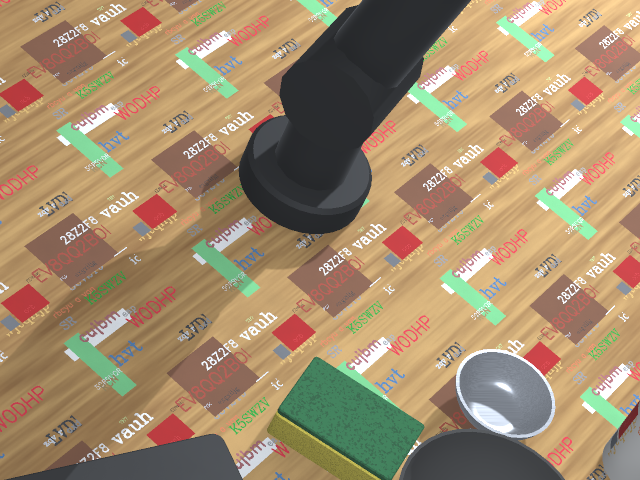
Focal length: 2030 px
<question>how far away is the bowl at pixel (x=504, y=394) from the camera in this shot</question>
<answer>I'd estimate 1.73 m.</answer>
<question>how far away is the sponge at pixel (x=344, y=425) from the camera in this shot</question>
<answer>I'd estimate 1.61 m.</answer>
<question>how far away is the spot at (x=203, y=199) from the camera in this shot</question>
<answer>I'd estimate 1.76 m.</answer>
